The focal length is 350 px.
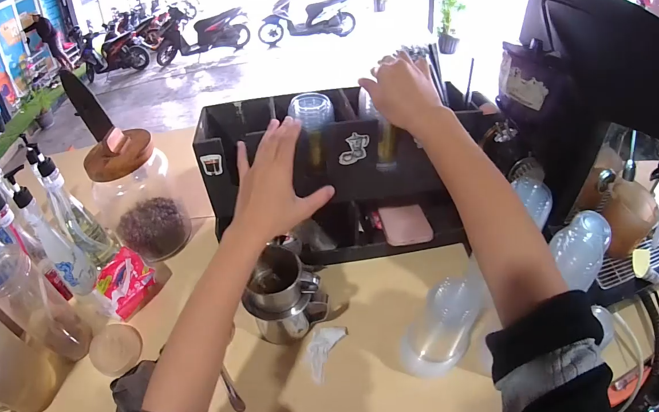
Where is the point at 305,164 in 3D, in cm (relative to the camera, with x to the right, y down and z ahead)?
(-3.3, -5.9, 49.3)

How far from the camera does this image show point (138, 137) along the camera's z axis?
19.61 inches

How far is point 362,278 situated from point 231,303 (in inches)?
10.87

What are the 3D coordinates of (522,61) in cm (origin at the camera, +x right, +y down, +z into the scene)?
(25.2, -18.2, 37.7)

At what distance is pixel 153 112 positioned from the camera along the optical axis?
3.866 metres

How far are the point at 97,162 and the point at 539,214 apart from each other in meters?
0.621

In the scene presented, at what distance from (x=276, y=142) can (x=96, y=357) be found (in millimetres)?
438

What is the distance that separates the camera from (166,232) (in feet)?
1.848

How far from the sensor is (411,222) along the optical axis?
577mm

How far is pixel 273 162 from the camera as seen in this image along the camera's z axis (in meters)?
0.388

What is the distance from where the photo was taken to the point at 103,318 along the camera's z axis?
0.490 m

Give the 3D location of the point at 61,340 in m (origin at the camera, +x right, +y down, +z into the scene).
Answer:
(-0.434, 0.226, 0.424)

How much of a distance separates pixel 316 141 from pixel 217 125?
0.156 m

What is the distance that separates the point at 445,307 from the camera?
14.26 inches

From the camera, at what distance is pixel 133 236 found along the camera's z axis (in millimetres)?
539

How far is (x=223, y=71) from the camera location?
4.748m
